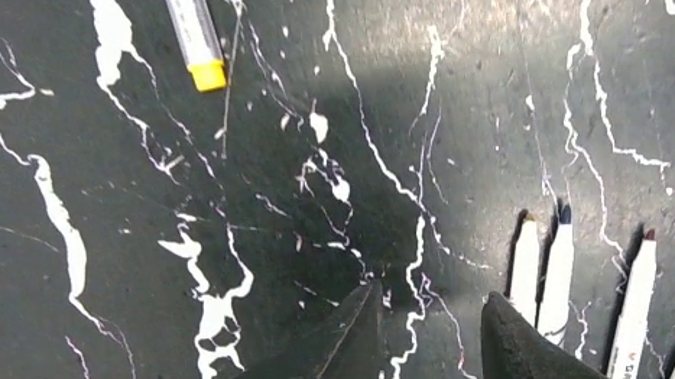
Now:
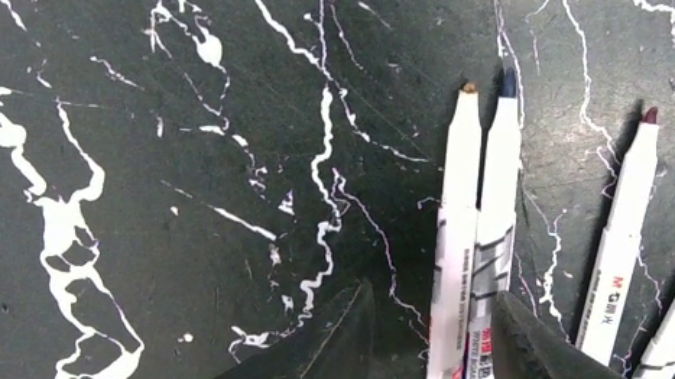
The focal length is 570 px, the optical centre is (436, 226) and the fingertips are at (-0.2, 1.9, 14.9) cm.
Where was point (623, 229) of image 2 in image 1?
[634, 316]
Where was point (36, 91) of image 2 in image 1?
[214, 219]
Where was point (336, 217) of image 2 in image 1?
[421, 309]
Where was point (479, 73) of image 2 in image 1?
[529, 206]
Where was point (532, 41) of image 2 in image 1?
[566, 184]
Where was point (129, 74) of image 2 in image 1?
[282, 207]
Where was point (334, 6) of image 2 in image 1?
[430, 162]
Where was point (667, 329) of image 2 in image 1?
out of view
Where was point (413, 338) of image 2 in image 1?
out of view
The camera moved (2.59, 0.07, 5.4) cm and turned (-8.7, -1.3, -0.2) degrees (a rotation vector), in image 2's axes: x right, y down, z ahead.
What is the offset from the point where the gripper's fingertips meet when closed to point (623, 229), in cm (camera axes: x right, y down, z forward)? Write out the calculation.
Same point in image 1: (634, 316)
Lens distortion: small
With the camera's turn undone = (634, 316) rotated by (8.7, 1.3, 0.2) degrees = (646, 230)
Shift in x = 646 − 623 = 23 px
Pixels from centre = 646 − 436 = 210 px
Depth = (focal length × move right − pixels from centre × move ahead) / shift = (570 × 2.59 − 210 × 5.4) / 23 = (1476.3 − 1134) / 23 = 342.3 / 23 = 14.9 cm
Right of the camera = (x − centre x) × depth / focal length = (623 − 436) × 14.9 / 570 = 4.9 cm
Down from the camera = (y − centre y) × depth / focal length = (229 − 226) × 14.9 / 570 = 0.1 cm
From the fingertips = (right, down, depth) − fingertips = (4.9, 0.1, 14.9) − (-0.2, 1.9, 14.9) = (5.1, -1.8, 0.0) cm
Would the fingertips close on that exact spot? no
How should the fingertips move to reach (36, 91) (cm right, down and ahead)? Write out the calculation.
Same point in image 1: (214, 219)
Lens distortion: small
With the camera's turn undone = (214, 219) rotated by (8.7, 1.3, 0.2) degrees = (226, 131)
Shift in x = 226 − 36 = 190 px
Pixels from centre = 226 − 436 = -210 px
Depth = (focal length × move right − pixels from centre × move ahead) / shift = (570 × 2.59 − (-210) × 5.4) / 190 = (1476.3 − (-1134)) / 190 = 2610.3 / 190 = 13.7 cm
Right of the camera ≈ -9.8 cm
Down from the camera ≈ -3.3 cm
From the fingertips = (right, down, depth) − fingertips = (-9.8, -3.3, 13.7) − (-0.2, 1.9, 14.9) = (-9.6, -5.2, -1.2) cm
Would the fingertips close on that exact spot? no
